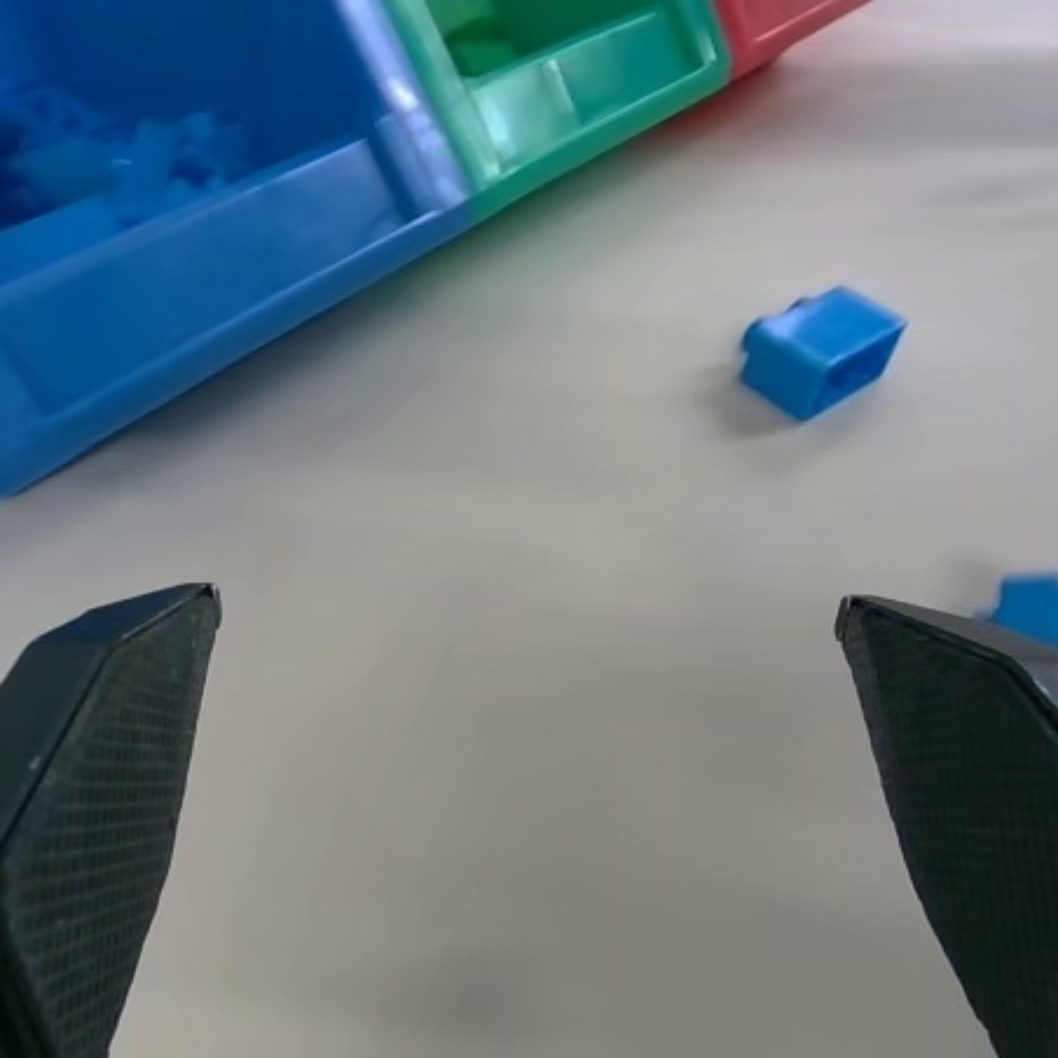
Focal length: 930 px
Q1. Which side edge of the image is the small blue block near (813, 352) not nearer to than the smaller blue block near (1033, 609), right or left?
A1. right

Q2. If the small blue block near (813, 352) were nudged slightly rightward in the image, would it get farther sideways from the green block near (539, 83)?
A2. yes

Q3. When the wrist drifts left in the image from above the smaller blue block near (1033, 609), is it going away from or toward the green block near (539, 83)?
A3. toward

